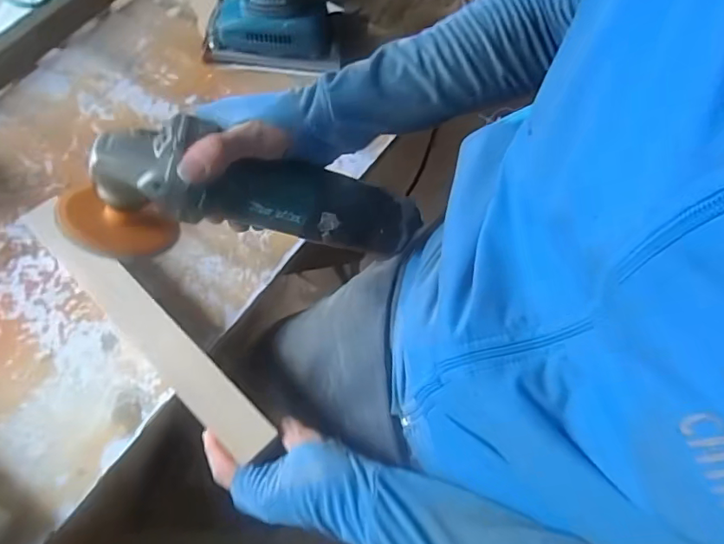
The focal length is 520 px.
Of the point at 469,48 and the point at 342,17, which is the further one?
the point at 342,17

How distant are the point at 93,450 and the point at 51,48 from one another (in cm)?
54.4

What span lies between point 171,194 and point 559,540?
1.224 ft

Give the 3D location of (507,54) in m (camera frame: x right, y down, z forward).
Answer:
(0.118, -0.177, 0.422)

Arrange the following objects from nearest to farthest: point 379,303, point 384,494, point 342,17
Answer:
point 384,494 → point 379,303 → point 342,17

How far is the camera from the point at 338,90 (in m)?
0.40

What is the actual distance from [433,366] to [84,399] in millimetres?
340

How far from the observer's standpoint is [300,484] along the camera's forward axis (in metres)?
0.41

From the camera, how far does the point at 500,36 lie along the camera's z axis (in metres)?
0.42

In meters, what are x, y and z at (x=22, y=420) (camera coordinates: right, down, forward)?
(-0.315, 0.137, 0.480)

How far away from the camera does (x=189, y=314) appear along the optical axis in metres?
0.54

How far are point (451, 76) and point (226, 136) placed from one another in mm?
187

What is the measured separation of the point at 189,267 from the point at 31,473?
0.24 meters

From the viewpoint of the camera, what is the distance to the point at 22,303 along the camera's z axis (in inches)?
21.02

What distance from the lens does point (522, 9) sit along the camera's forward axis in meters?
0.41

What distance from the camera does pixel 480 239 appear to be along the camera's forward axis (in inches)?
13.89

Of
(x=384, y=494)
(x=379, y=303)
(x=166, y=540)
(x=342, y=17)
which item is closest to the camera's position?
(x=384, y=494)

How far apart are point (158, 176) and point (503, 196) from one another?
24.6cm

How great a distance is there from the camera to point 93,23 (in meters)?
0.72

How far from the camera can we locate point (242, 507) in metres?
0.42

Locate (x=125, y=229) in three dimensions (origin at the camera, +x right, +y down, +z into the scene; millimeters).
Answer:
(-193, -35, 423)

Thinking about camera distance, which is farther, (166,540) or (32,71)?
(166,540)

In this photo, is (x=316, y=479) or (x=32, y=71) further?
(x=32, y=71)
